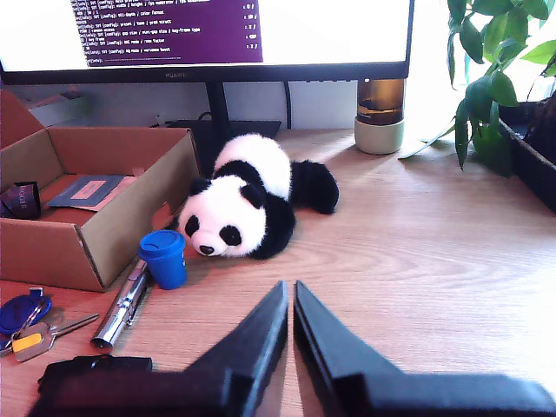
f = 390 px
Next: the point at [299, 79] or the point at [200, 230], which is closer to the camera?

point at [200, 230]

Which of these is closer to the viewer: the point at [86, 204] or the point at [498, 330]?

point at [498, 330]

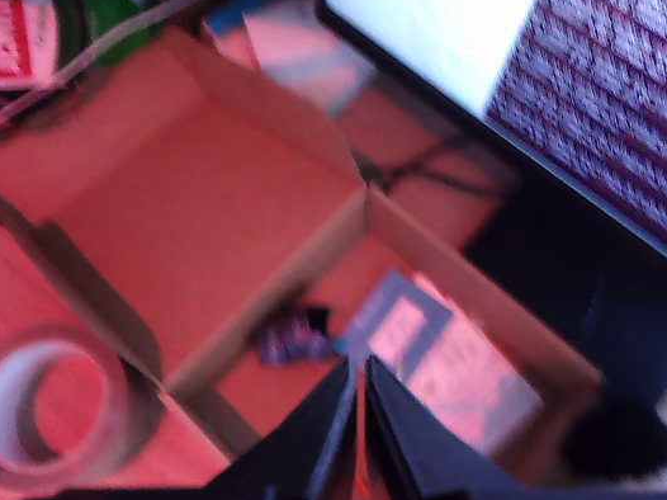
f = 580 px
Next: the point at [501, 84] or the point at [231, 234], which is closer to the camera?

point at [501, 84]

Which of these is closer to the viewer: the point at [14, 376] or the point at [618, 174]?

point at [618, 174]

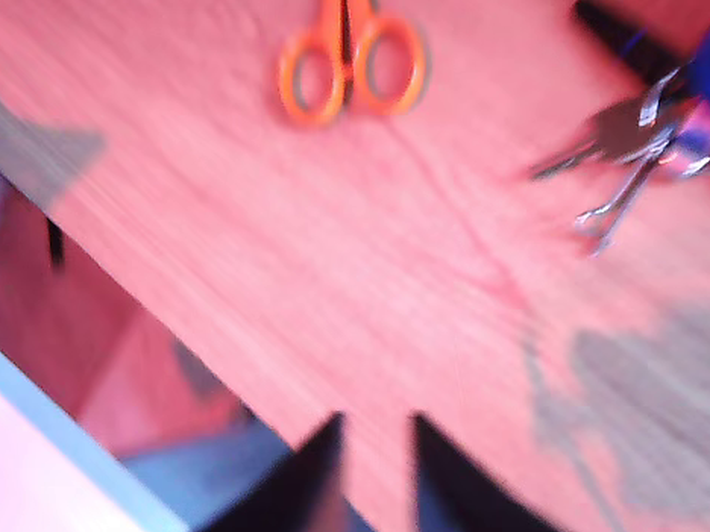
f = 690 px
Next: the point at [258, 168] or the point at [706, 428], which is closer to the camera?

point at [706, 428]

